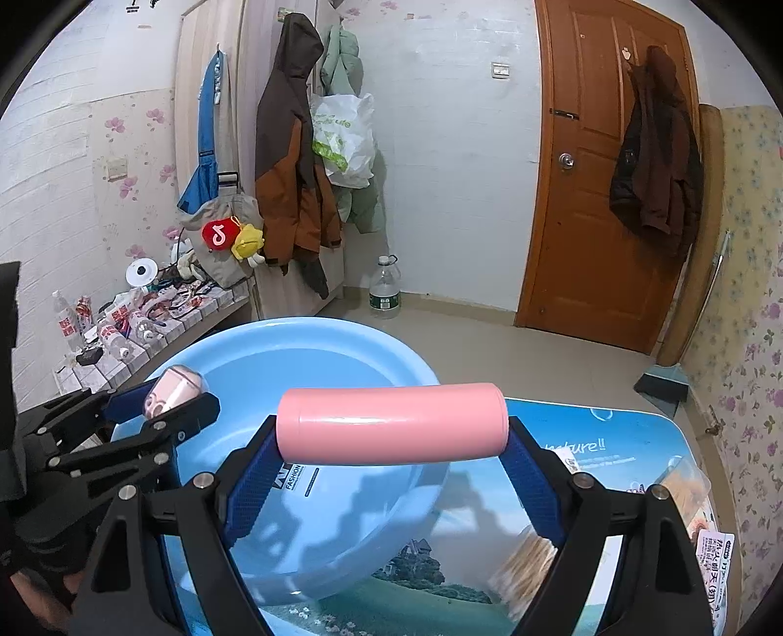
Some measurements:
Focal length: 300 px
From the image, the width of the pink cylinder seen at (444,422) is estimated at 3 centimetres.
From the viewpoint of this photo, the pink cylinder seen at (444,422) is 10 centimetres away.
